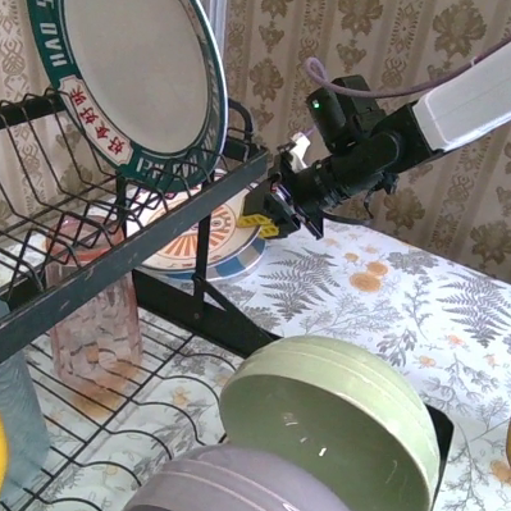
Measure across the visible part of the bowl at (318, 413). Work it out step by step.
Actual span ≈ 13.5 cm
Opposite edges: (246, 360), (435, 486)
Apparent span = √((435 - 246)² + (486 - 360)²) = 227 px
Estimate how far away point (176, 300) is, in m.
0.505
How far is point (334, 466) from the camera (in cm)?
36.8
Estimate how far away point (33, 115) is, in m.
0.416
